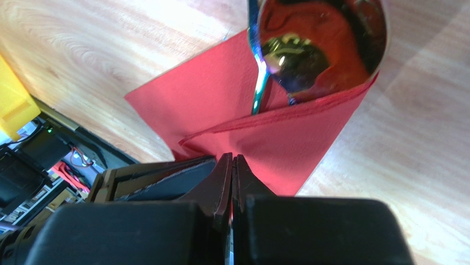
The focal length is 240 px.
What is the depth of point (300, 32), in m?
0.089
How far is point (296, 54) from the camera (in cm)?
9.5
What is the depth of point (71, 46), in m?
0.199
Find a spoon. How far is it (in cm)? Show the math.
Position in the image: (317, 39)
Opposite edges: (255, 57), (383, 57)
Size in the image = 383 - 255 = 128 px
Real size: about 4.9 cm
Depth = focal length * real size / size in the image = 240 * 4.9 / 128 = 9.2 cm
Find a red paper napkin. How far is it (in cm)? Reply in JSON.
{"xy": [191, 104], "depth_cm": 16.7}
